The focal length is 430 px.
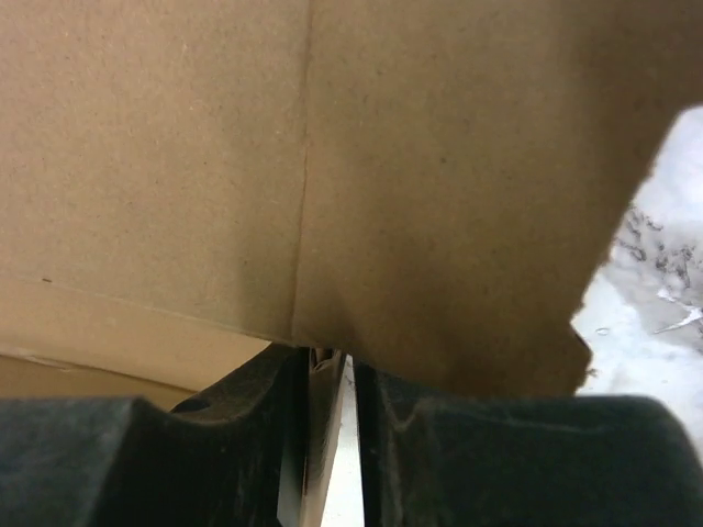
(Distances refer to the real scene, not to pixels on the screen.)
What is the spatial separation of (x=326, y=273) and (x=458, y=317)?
34 millimetres

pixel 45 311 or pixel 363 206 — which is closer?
pixel 363 206

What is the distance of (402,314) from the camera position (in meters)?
0.106

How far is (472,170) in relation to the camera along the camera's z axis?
96 mm

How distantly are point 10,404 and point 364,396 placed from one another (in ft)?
0.232

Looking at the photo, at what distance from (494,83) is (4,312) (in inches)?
7.62

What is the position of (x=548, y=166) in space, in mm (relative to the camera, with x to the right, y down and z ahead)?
(45, -23, 98)

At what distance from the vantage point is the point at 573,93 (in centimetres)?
9.2

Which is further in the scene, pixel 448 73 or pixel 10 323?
pixel 10 323

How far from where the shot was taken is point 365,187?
96mm

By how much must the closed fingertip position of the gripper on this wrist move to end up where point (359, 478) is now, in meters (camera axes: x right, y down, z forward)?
(0.010, 0.084, 0.058)

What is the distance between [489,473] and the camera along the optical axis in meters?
0.031

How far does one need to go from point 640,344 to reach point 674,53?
0.084 m

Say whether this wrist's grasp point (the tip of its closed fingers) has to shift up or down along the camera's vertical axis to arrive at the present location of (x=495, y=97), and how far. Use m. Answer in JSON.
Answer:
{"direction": "up", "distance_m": 0.053}

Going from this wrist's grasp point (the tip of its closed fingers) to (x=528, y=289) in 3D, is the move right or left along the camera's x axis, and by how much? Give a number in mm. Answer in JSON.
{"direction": "right", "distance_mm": 52}

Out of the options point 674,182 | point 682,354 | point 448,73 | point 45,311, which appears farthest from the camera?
point 45,311

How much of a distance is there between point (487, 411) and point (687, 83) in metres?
0.102

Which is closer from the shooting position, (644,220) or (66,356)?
(644,220)

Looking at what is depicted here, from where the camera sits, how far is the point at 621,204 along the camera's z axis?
10.9 cm

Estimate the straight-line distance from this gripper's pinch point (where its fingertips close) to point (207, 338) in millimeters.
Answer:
56

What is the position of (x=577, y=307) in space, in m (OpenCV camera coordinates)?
(0.066, 0.013, 0.127)

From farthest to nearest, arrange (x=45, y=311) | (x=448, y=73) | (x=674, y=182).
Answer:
(x=45, y=311)
(x=674, y=182)
(x=448, y=73)

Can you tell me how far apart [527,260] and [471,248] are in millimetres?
16

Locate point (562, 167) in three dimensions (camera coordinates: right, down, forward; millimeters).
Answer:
(48, -23, 99)

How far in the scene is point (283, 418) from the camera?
85mm

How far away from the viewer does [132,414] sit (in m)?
0.034

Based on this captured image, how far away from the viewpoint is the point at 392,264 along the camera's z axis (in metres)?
0.102
